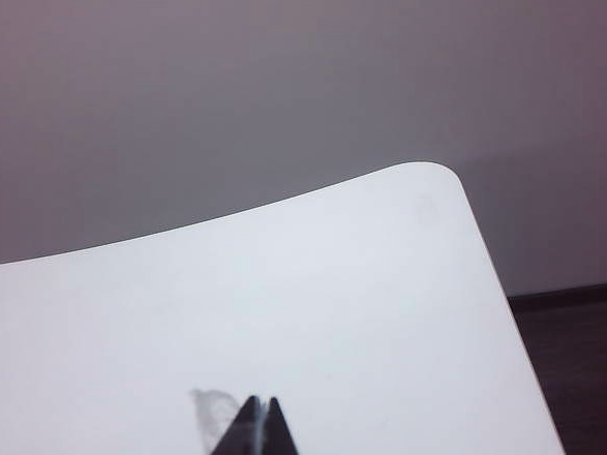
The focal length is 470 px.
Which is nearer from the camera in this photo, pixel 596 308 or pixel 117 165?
pixel 117 165

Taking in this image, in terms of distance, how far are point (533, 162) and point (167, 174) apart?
0.64m

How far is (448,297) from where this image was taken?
34.0 cm

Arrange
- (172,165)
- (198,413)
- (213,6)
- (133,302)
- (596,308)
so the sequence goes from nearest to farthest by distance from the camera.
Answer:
(198,413) → (133,302) → (213,6) → (172,165) → (596,308)

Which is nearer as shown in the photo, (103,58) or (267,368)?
(267,368)

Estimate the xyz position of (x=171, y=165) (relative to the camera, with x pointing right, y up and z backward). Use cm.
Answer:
(-23.9, 11.1, -85.2)

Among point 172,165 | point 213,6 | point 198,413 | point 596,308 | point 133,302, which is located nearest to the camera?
point 198,413

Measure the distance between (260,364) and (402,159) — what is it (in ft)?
1.79

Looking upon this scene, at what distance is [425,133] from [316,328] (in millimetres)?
506

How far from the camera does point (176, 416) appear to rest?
0.33 m

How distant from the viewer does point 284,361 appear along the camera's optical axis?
1.116 feet

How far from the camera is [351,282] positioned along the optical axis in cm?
37.9

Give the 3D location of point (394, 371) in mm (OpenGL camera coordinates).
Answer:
(59, -94, -308)

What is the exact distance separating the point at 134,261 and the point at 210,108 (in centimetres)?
35.8

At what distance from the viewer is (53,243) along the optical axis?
1.01 meters

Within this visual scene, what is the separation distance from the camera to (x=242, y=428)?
85 mm

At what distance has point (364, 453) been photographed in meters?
0.28

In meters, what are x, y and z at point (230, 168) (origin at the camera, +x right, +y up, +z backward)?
(-0.132, 0.107, -0.844)

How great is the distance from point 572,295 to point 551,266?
122 millimetres

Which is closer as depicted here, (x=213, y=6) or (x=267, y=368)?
(x=267, y=368)

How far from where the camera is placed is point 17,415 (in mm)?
377

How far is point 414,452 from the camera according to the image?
26.7 cm

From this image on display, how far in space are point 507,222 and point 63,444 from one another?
2.629 feet
